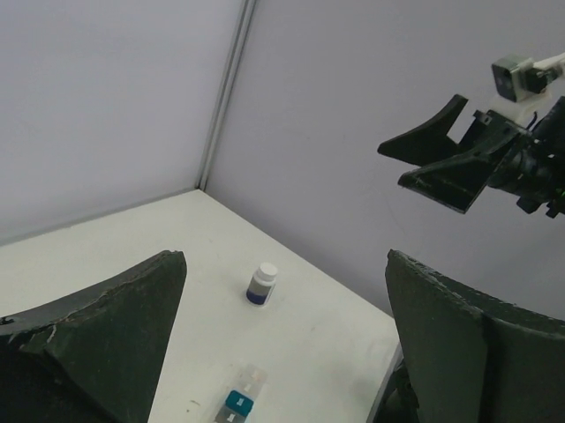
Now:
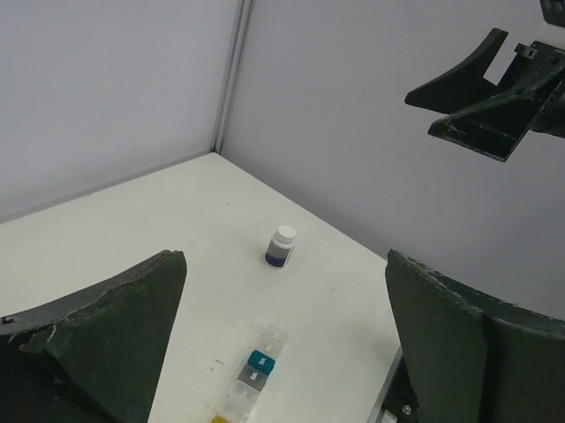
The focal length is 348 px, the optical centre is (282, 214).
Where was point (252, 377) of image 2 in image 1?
[230, 419]
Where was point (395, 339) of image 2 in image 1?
[374, 381]
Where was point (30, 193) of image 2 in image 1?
[9, 223]
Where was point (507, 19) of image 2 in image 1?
[472, 80]
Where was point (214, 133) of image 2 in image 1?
[199, 170]
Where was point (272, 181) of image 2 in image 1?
[255, 219]
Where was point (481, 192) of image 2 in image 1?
[455, 235]
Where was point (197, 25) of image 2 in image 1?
[189, 70]
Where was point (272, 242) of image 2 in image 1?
[253, 279]
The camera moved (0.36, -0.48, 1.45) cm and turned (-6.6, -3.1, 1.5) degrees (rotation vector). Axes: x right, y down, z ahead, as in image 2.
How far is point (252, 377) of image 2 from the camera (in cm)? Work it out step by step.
Match in image 1: (230, 419)
Lens distortion: small
With the camera's turn undone = (230, 419) rotated by (6.6, 3.1, -1.5) degrees = (256, 368)
Parallax in y = 368 - 377 = -9 px, too small to triangulate
Estimated depth ≈ 51.1 cm
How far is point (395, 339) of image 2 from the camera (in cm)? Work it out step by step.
Match in image 1: (374, 381)
Lens distortion: small
With the camera's turn undone = (374, 381) rotated by (6.6, 3.1, -1.5) degrees = (393, 334)
Parallax in y = 334 - 339 = -5 px, too small to triangulate
Estimated depth ≈ 67.2 cm
